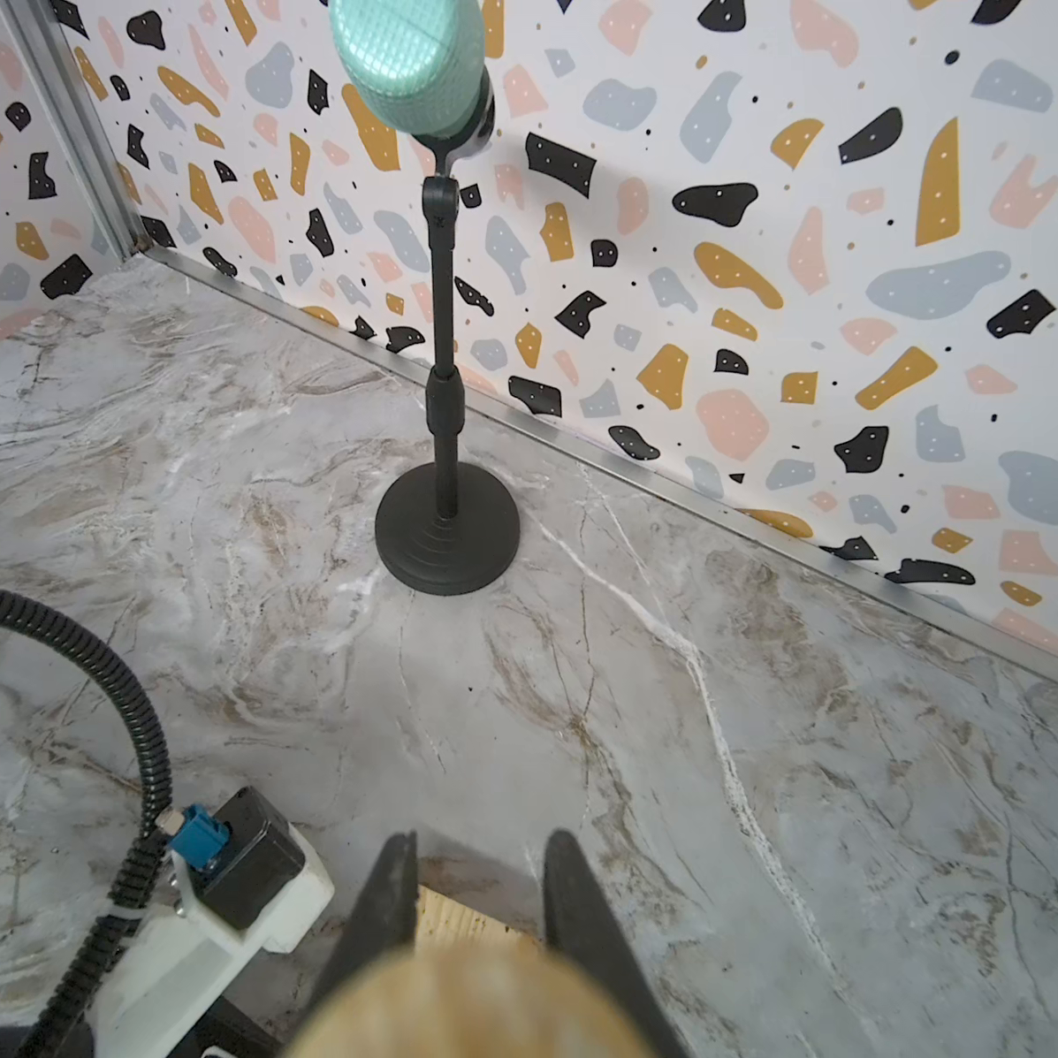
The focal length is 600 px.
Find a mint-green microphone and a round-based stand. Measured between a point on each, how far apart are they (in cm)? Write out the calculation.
Mint-green microphone: pixel (408, 46), depth ≈ 16.5 cm
Round-based stand: pixel (437, 554), depth ≈ 44.6 cm
Gap in the image plane ≈ 14.5 cm
Depth gap = 44.6 - 16.5 = 28.1 cm
Total distance = √(gap in the image plane² + depth gap²) = √(14.5² + 28.1²) = 31.6 cm
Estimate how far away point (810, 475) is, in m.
0.472
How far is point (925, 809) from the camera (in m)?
0.374
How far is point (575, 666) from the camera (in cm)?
42.0
